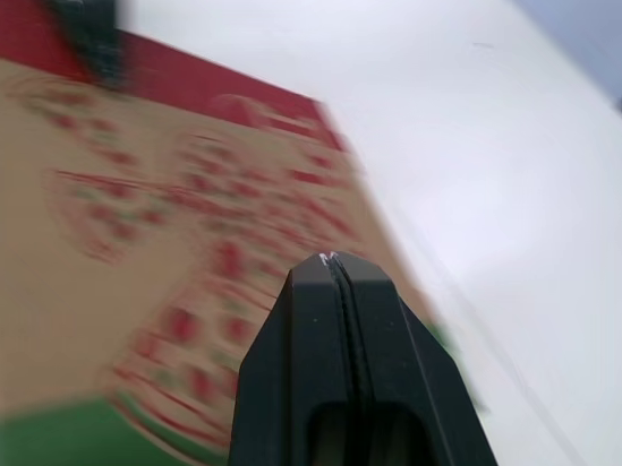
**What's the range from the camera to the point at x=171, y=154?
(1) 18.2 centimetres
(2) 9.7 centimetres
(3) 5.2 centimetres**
1

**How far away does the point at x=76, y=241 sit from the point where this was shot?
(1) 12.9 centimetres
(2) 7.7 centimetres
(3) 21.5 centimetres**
1

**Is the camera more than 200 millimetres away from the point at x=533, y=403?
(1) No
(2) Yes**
2

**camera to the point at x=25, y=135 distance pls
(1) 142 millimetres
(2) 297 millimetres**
1

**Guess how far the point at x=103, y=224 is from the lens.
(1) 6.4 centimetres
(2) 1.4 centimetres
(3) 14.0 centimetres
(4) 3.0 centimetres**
3

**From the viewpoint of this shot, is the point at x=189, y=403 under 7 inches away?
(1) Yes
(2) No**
1

